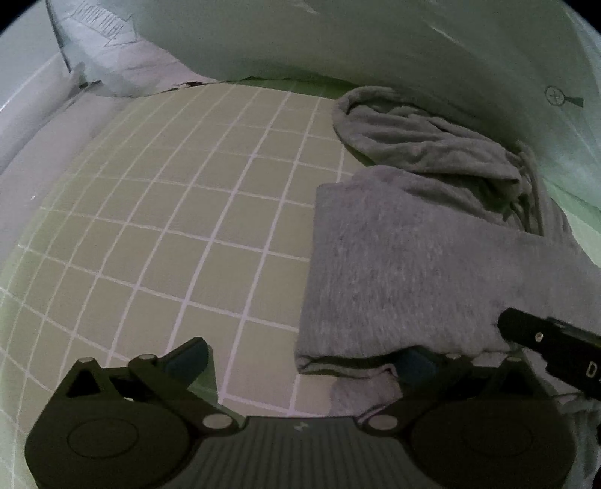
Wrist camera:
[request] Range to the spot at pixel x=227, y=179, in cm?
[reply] 19.3 centimeters.
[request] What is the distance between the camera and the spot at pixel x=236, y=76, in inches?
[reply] 11.8 inches.
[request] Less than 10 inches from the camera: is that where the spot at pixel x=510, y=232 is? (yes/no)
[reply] Yes.
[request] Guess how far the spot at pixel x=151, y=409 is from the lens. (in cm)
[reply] 5.6 centimeters.
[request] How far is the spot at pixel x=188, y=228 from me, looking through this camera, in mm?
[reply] 170 millimeters.
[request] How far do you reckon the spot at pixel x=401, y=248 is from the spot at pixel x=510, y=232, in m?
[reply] 0.107 meters.
